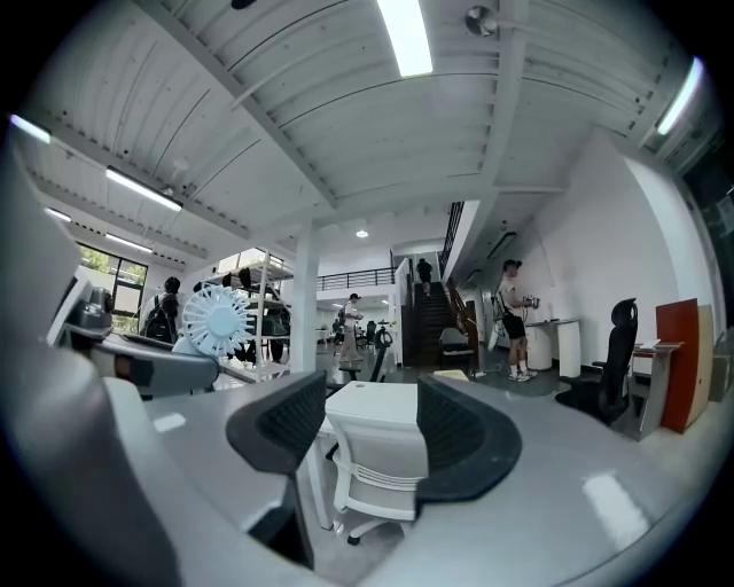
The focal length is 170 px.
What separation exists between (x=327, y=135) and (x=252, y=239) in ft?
7.21

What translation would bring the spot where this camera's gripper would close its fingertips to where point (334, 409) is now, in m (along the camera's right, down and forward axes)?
(-0.157, 0.486, 0.558)

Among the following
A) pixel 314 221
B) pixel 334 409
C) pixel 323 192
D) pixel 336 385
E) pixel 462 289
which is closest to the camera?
pixel 334 409

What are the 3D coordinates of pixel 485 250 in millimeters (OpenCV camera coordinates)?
(2752, -911, 3671)

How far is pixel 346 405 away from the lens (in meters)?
0.72

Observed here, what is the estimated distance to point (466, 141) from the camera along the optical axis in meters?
1.29

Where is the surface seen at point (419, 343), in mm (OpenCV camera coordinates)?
(1245, 1433, 4288)

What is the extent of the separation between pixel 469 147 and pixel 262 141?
2.09 meters

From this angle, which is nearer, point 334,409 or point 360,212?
point 334,409

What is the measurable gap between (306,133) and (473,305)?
3.68 m

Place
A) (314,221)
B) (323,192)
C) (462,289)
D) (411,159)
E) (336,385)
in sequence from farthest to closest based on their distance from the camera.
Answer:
(462,289)
(314,221)
(323,192)
(411,159)
(336,385)

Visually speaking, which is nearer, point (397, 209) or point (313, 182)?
point (313, 182)

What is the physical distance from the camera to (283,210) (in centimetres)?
234.2

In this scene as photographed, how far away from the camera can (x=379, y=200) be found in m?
1.98

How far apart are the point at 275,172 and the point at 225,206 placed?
118.0 centimetres

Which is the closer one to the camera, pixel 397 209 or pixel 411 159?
pixel 411 159

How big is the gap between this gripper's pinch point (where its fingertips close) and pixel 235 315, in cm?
12.8

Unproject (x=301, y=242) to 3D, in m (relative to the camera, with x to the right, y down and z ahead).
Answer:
(-0.947, -0.619, 2.196)

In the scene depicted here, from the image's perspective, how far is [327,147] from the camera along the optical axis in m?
1.42

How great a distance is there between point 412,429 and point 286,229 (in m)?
2.76

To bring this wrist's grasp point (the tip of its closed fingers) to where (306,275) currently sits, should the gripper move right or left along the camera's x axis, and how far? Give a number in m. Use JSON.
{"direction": "left", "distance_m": 0.788}

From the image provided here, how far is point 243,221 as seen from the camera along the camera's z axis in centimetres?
246.6

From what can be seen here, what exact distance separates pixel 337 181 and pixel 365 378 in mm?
2946

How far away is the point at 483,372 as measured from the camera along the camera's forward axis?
2.38 m

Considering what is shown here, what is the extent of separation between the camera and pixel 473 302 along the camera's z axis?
3.13 m

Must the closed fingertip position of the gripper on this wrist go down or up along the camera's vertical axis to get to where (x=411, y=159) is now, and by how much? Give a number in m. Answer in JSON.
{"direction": "up", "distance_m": 1.447}

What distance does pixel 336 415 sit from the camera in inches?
16.95
